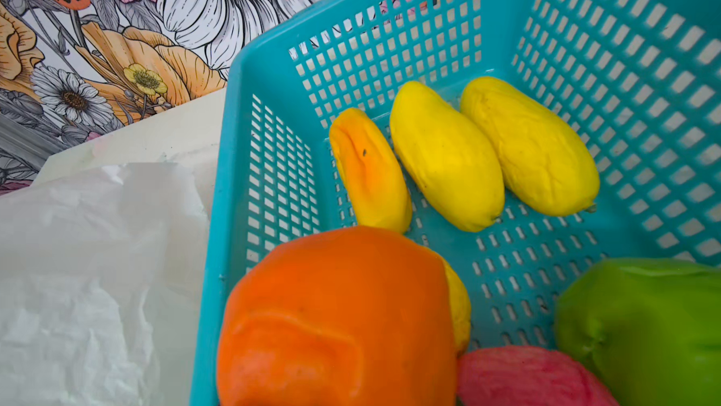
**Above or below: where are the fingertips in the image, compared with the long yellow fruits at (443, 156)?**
The fingertips appear below the long yellow fruits at (443, 156) in the image.

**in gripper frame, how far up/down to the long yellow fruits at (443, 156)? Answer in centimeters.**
For the arm to point straight at the long yellow fruits at (443, 156), its up/down shift in the gripper frame is 3.8 centimeters up.

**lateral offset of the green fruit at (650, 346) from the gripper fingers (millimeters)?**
The left/right displacement of the green fruit at (650, 346) relative to the tool tip is 121 millimeters to the right.

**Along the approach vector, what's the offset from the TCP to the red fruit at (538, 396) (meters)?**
Along the tool axis, the red fruit at (538, 396) sits beyond the tool tip by 0.010 meters.

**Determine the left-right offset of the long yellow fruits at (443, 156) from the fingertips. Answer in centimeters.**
Compared with the fingertips, the long yellow fruits at (443, 156) sits off to the side by 6.7 centimeters to the right.

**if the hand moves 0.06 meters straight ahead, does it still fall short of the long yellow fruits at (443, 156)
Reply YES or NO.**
YES

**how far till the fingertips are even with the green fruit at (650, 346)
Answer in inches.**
The remaining forward travel before the fingers are even with the green fruit at (650, 346) is 0.5 inches.

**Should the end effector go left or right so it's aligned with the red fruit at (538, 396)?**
In the photo, the red fruit at (538, 396) is found to the right of the gripper.

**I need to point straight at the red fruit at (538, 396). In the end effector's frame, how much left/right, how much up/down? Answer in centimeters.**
Aligning the claw with the red fruit at (538, 396) in the tool frame takes 8.6 centimeters to the right and 3.1 centimeters down.

